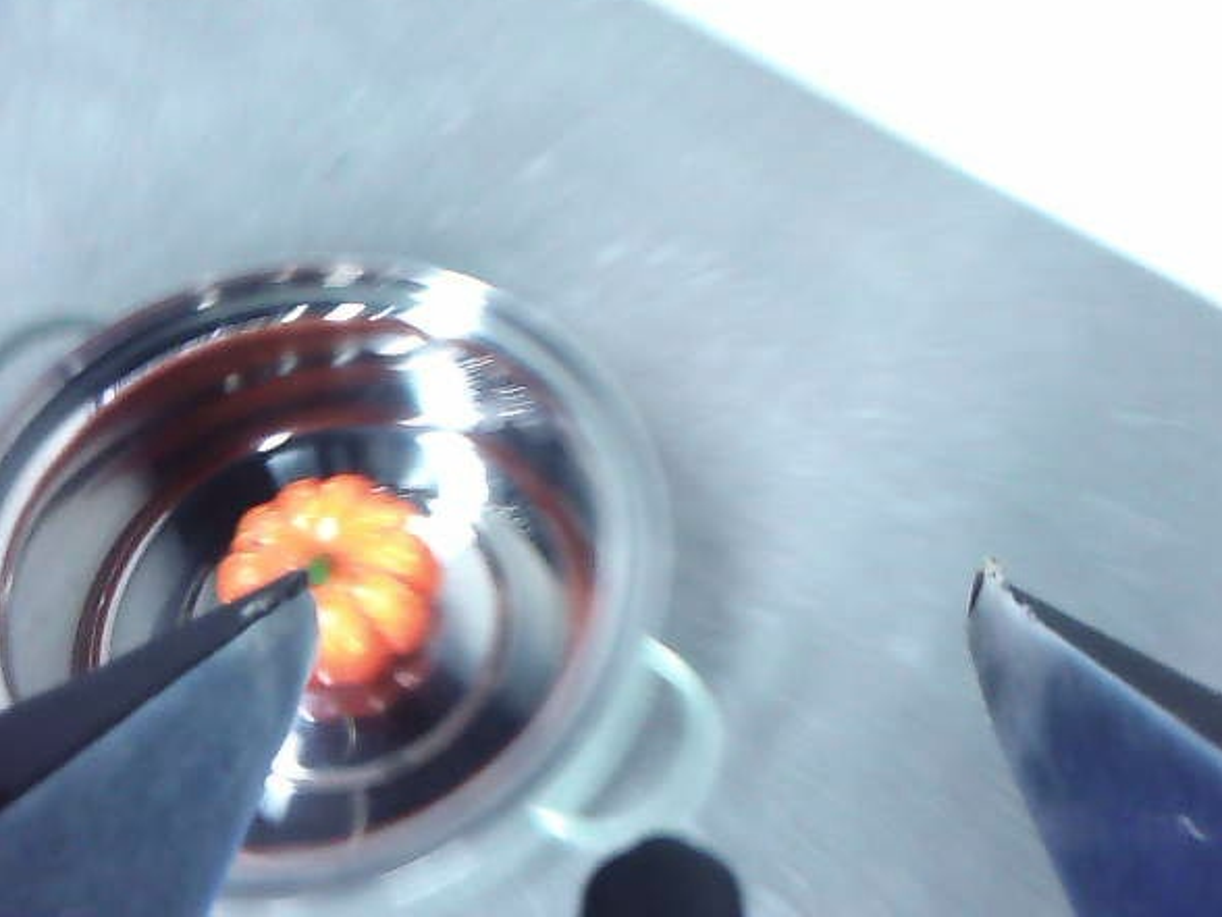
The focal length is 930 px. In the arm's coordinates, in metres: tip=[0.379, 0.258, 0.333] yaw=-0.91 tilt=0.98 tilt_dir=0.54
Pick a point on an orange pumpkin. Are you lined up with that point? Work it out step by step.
Orange pumpkin: pixel (341, 531)
Going straight down, the gripper lands at: (531, 846)
Offset right in the image ~ -0.077 m
Offset up in the image ~ 0.105 m
Image right, in the arm's axes = (cos(yaw), sin(yaw)) = (cos(-0.91), sin(-0.91)) = (0.614, -0.790)
Image up, in the arm's axes = (-sin(yaw), cos(yaw)) = (0.790, 0.614)
Move = offset right * image right + offset up * image up = -0.077 * (0.614, -0.790) + 0.105 * (0.790, 0.614) = (0.036, 0.125) m
New position = tip + move = (0.379, 0.258) + (0.036, 0.125) = (0.415, 0.383) m
Length of the move = sqrt(0.036**2 + 0.125**2) = 0.130 m
Lined up (within 0.02 m)? 0.130 >= 0.02, so no
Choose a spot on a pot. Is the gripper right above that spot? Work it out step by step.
Pot: pixel (414, 381)
Going straight down, the gripper lands at: (531, 846)
Offset right in the image ~ -0.062 m
Offset up in the image ~ 0.181 m
Image right, in the arm's axes = (cos(yaw), sin(yaw)) = (cos(-0.91), sin(-0.91)) = (0.614, -0.790)
Image up, in the arm's axes = (-sin(yaw), cos(yaw)) = (0.790, 0.614)
Move = offset right * image right + offset up * image up = -0.062 * (0.614, -0.790) + 0.181 * (0.790, 0.614) = (0.105, 0.160) m
New position = tip + move = (0.379, 0.258) + (0.105, 0.160) = (0.484, 0.418) m
Length of the move = sqrt(0.105**2 + 0.160**2) = 0.191 m
Lined up (within 0.02 m)? 0.191 >= 0.02, so no
